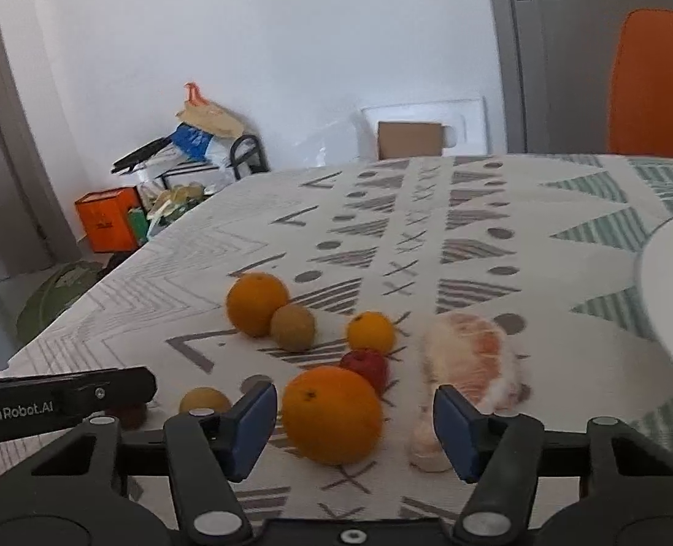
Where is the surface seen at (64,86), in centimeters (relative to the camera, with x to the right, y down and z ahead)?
(-150.0, -103.1, 204.5)

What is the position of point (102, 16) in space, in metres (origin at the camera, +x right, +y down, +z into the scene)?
(-1.142, -1.243, 1.749)

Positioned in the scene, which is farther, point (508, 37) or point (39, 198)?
point (39, 198)

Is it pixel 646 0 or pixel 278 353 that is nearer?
pixel 278 353

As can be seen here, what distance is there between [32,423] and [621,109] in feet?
2.220

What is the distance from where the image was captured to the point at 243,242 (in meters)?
0.385

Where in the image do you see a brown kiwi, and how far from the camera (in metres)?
[292,327], 0.241 metres

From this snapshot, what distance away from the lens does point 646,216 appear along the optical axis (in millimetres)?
282

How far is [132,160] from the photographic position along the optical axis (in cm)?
183.8

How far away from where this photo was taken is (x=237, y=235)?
40.3cm

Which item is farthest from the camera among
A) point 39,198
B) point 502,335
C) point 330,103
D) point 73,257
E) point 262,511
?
point 73,257

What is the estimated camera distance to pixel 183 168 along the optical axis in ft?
6.017

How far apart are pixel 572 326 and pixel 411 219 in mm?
167

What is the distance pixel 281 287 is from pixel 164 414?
9.9 centimetres

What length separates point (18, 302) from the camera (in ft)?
7.265

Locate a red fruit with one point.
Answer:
[367, 366]

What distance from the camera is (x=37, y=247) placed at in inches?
94.94

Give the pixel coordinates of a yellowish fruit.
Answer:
(204, 402)

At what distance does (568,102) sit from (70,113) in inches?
95.75

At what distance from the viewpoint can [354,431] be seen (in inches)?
6.69
